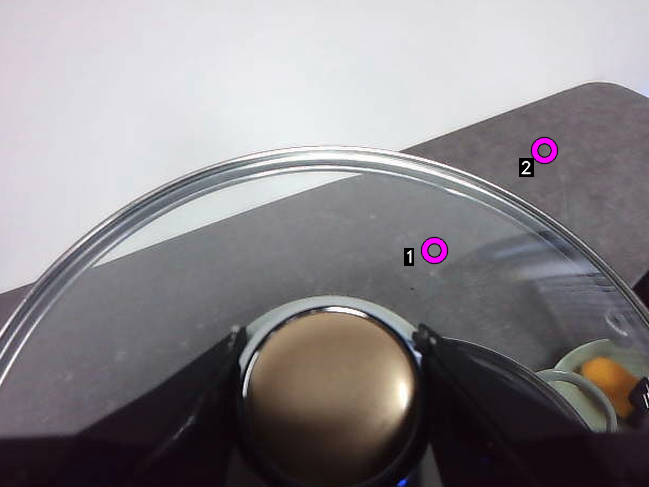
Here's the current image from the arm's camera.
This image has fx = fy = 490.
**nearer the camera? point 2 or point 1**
Point 1, by the look of it.

